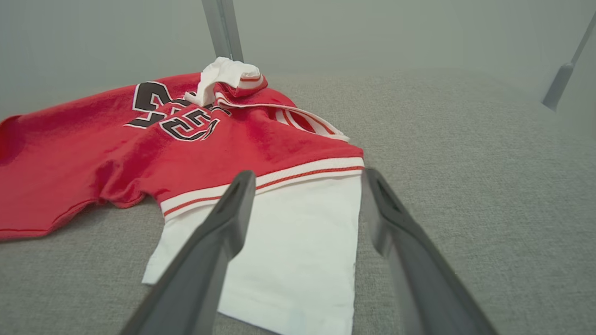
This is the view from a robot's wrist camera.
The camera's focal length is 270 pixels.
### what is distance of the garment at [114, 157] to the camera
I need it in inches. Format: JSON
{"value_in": 8.8}

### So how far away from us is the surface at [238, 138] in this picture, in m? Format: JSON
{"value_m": 0.270}

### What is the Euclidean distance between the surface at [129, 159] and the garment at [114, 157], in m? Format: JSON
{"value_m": 0.011}

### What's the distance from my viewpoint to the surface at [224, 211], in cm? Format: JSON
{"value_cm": 8.6}

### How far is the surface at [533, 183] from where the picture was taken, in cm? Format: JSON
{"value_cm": 22.4}

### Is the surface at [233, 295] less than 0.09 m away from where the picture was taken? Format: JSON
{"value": false}

